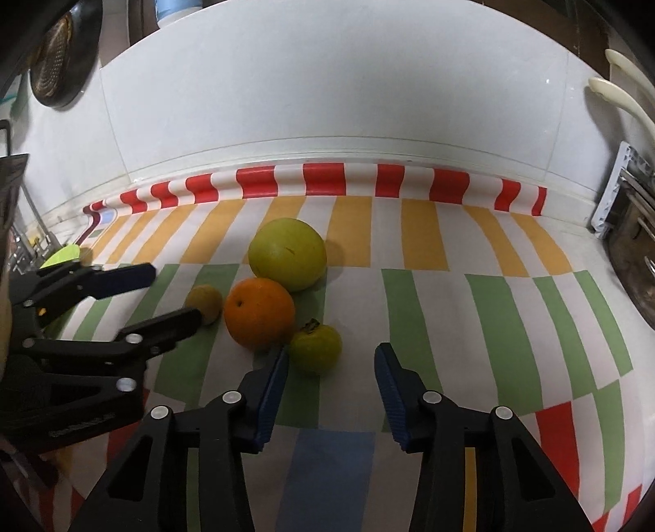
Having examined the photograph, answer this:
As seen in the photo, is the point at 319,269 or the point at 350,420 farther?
the point at 319,269

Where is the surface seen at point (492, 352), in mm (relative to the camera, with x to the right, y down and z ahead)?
(102, 45, 132)

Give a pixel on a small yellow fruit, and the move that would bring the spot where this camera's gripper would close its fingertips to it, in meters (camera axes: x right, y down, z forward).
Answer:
(204, 304), offset (-0.081, -0.022, 0.016)

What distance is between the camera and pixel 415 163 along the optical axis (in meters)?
0.230

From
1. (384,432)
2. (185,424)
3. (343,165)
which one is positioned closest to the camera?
(185,424)

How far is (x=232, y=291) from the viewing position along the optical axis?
0.134 meters

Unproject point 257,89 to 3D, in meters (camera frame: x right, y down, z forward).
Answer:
(-0.075, -0.197, 0.195)

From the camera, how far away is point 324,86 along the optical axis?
0.634 ft

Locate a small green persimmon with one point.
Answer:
(316,346)

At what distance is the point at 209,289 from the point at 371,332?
10.7 cm

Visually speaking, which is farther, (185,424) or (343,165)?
(343,165)

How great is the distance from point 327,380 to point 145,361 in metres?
0.093

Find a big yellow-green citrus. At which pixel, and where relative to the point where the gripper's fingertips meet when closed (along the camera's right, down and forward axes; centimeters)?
(287, 254), offset (-2.6, -5.3, 1.6)

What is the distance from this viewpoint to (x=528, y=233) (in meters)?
0.211

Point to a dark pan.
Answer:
(61,61)

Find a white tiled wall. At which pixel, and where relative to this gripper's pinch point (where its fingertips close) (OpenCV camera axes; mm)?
(327, 102), offset (-5, -216, 77)

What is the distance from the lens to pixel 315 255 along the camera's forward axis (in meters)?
0.152

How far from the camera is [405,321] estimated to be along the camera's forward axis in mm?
153

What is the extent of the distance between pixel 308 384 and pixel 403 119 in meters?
0.252

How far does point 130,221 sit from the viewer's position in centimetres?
27.2

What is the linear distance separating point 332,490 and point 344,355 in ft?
0.251

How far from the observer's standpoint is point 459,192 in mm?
238
